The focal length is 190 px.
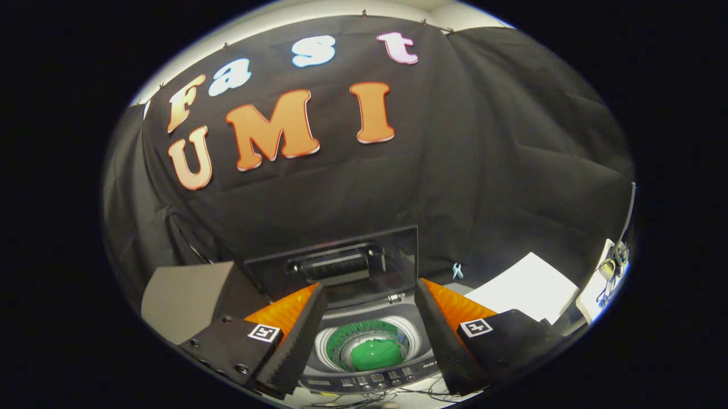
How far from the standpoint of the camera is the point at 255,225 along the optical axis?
0.81 m

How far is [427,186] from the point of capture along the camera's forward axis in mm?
883

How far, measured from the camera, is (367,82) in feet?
1.99

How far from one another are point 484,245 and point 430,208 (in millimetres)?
485

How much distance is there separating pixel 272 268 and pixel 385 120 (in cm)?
74.3

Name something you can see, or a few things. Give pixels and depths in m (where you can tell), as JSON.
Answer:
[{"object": "control panel", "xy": [369, 379]}, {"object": "grey box", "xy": [182, 295]}, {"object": "washing machine lid", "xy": [342, 267], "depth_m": 0.347}, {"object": "tabletop", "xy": [454, 288]}, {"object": "white sheet", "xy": [523, 287]}]

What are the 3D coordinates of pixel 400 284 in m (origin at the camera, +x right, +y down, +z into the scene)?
(0.076, 0.200, 0.412)

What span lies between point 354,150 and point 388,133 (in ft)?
0.57

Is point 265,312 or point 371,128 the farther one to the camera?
point 371,128

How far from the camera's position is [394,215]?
0.93m

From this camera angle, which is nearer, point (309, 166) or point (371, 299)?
point (371, 299)

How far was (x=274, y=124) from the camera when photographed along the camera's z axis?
616 mm

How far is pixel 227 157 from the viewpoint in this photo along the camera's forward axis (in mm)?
623

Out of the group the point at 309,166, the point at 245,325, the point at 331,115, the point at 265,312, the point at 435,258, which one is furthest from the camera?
the point at 435,258

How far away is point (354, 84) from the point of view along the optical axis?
0.60 meters

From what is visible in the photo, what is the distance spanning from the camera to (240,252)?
34.21 inches

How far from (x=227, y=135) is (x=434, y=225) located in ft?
3.86

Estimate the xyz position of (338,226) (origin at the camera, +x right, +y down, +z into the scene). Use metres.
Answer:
(-0.151, 0.082, 0.897)
